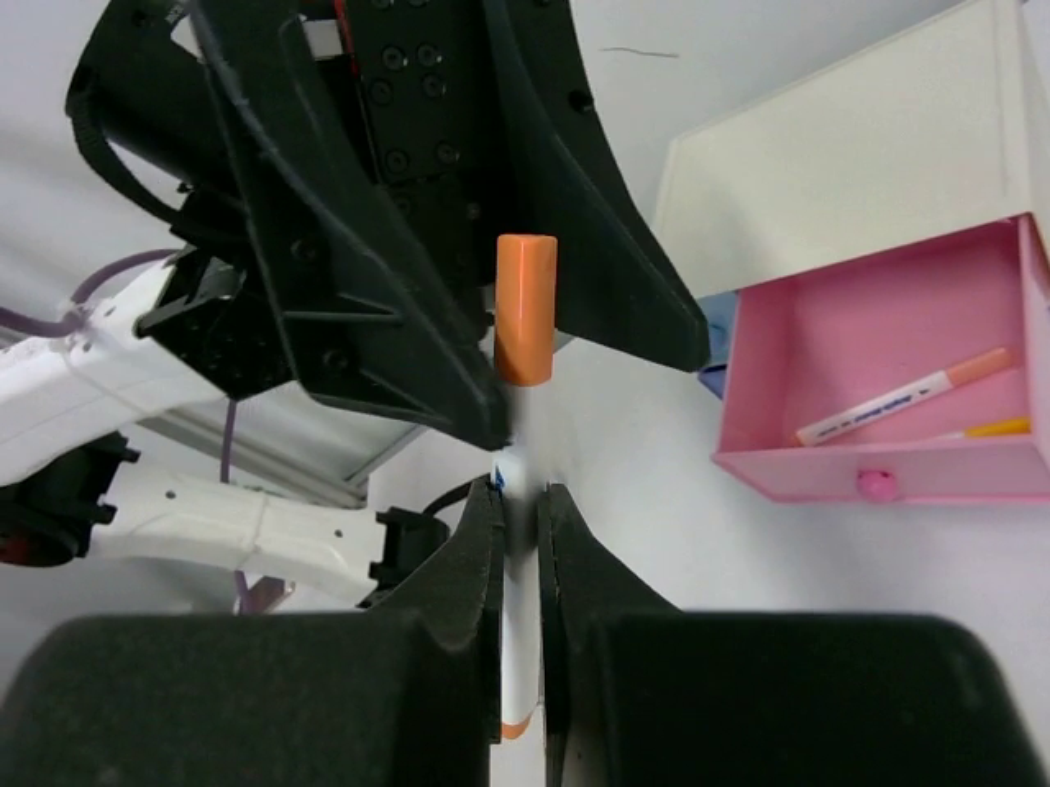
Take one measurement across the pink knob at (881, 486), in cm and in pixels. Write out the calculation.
True size ~ 1.9 cm
Opposite edges: (857, 486), (898, 486)
Size in the image = 898 - 857 = 41 px
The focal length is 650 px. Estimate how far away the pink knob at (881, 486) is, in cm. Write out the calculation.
Distance = focal length * true size / size in the image = 650 * 1.9 / 41 = 30.1 cm
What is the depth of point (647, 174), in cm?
70.2
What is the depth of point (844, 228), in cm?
36.0
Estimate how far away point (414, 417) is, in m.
0.145
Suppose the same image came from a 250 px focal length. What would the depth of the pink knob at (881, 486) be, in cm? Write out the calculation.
Distance = focal length * true size / size in the image = 250 * 1.9 / 41 = 11.6 cm
